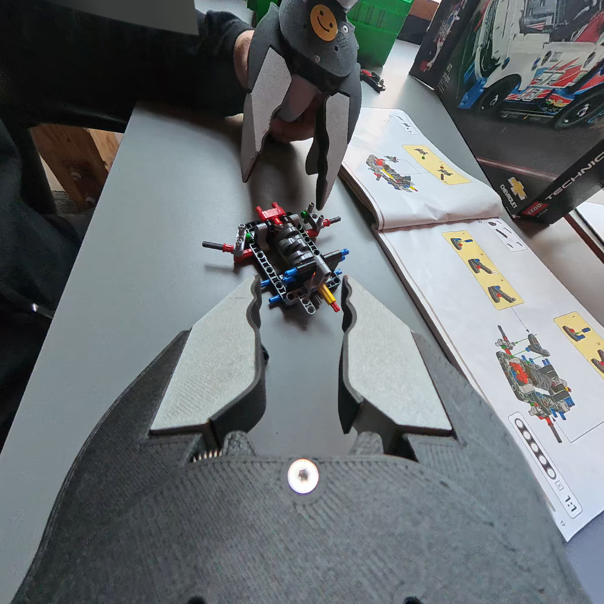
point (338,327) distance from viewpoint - 20.4 cm.
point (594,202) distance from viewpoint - 41.2 cm.
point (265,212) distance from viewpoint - 21.6 cm.
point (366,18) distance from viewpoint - 46.6 cm.
